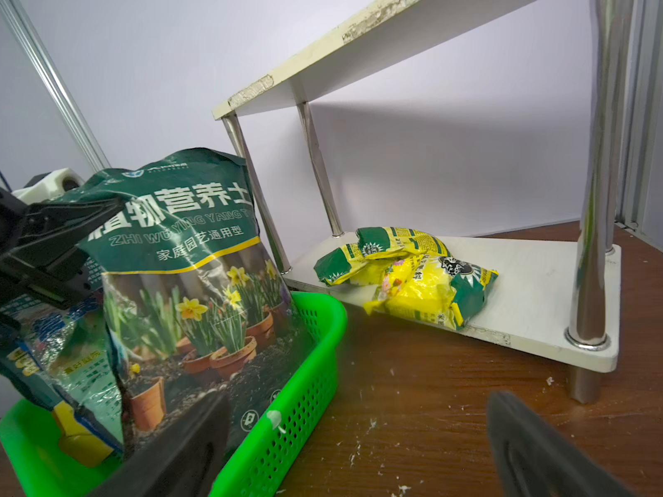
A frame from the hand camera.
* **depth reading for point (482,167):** 55.4 cm
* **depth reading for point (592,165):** 18.1 cm
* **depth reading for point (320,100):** 59.4 cm
